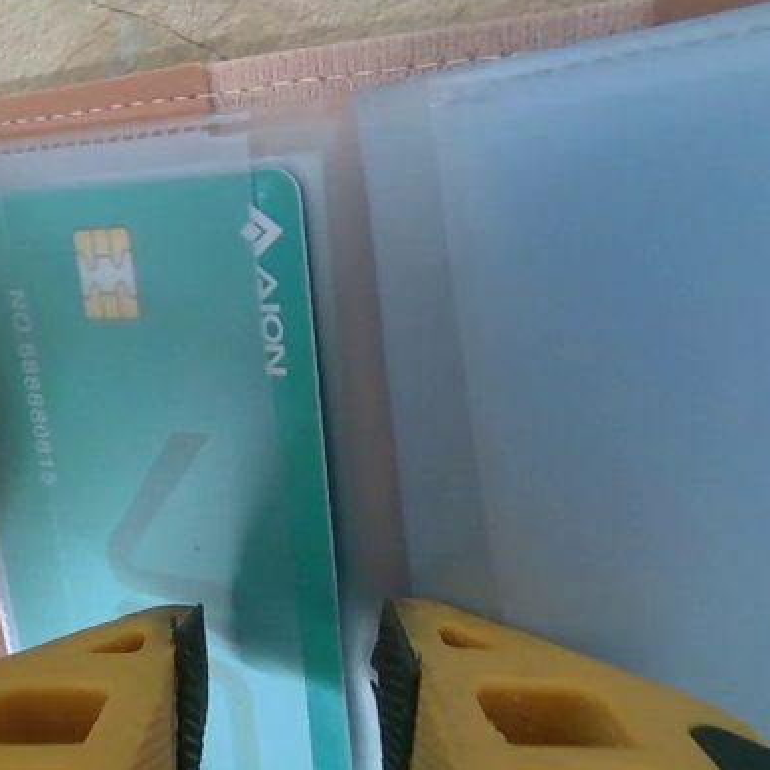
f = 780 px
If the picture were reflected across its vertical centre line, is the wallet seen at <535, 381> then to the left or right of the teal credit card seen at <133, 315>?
left
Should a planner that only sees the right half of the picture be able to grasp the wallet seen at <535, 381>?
yes
